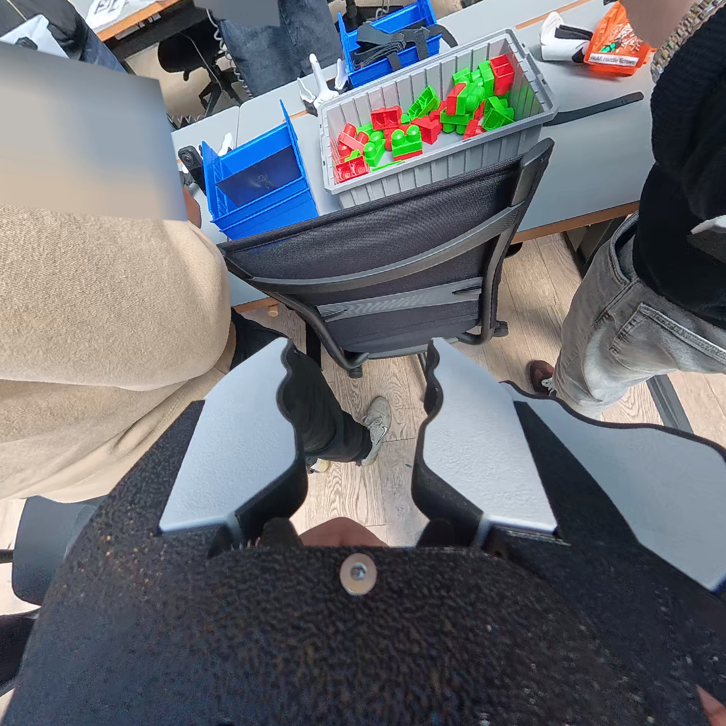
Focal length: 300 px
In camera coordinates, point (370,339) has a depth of 89.9 cm.
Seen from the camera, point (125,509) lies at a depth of 6.2 cm.
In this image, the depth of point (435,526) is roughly 5.9 cm.
